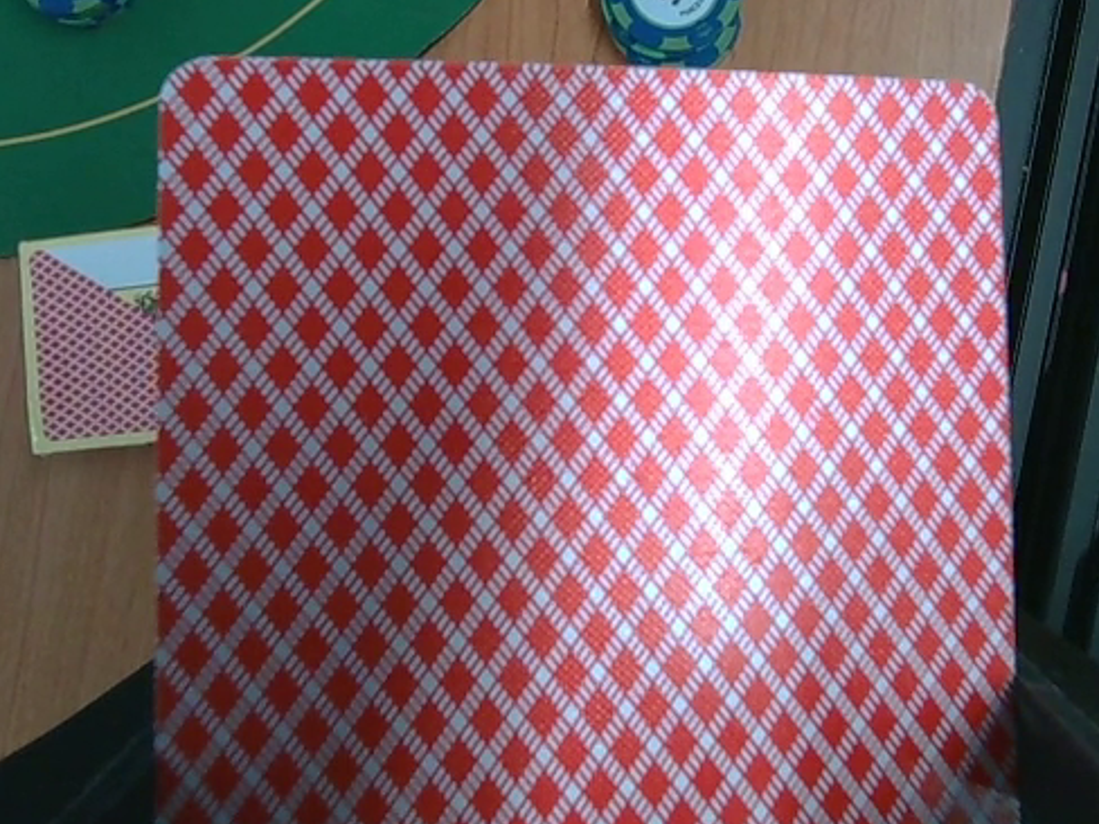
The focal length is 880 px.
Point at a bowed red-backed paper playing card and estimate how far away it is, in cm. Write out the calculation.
Position in the image: (588, 478)
Edge pixels: (161, 450), (1007, 450)
Size in pixels = 1007 − 161 = 846 px
Physical size ≈ 6.3 cm
Depth = focal length × physical size / size in pixels = 880 × 6.3 / 846 = 6.6 cm
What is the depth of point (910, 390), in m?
0.07
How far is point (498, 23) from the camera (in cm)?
27.6
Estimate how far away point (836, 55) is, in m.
0.27
